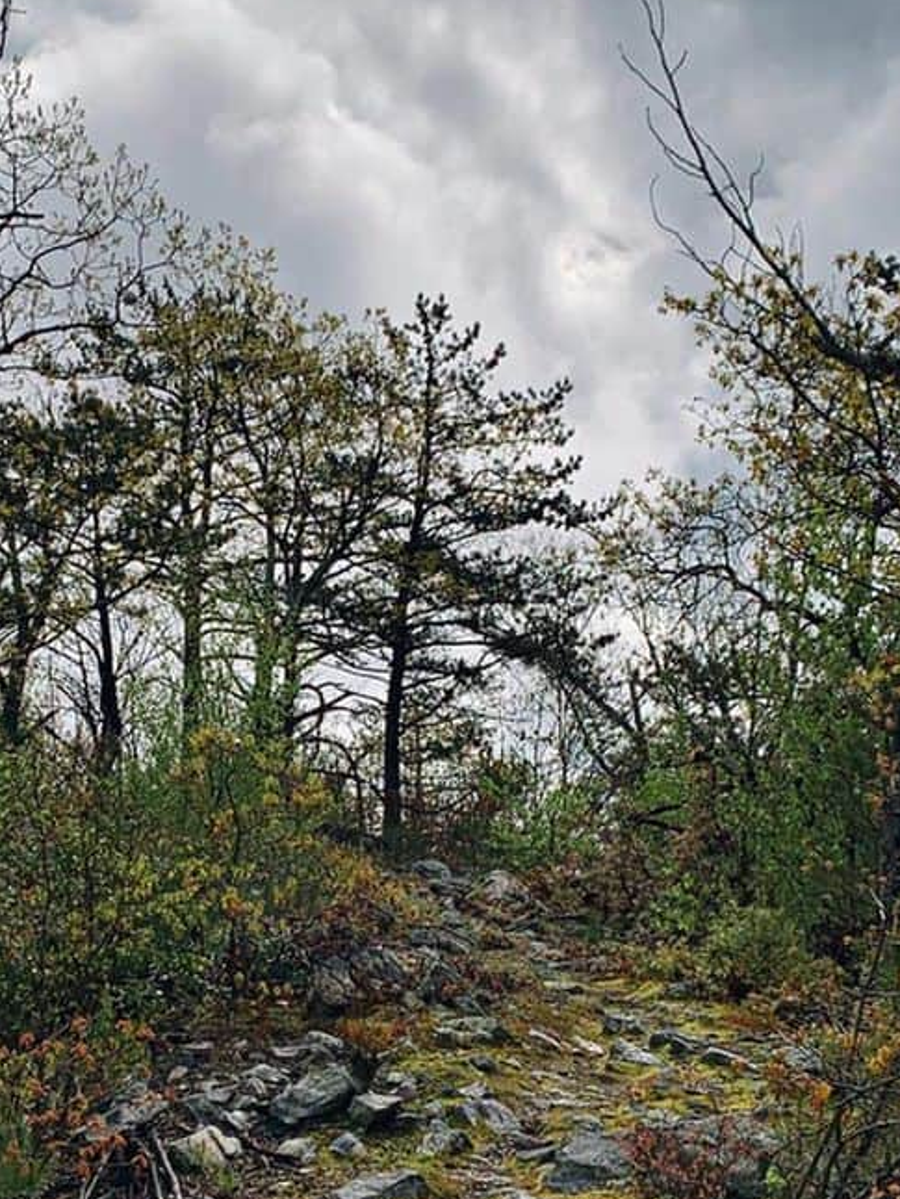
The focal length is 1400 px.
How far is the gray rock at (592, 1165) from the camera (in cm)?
603.9
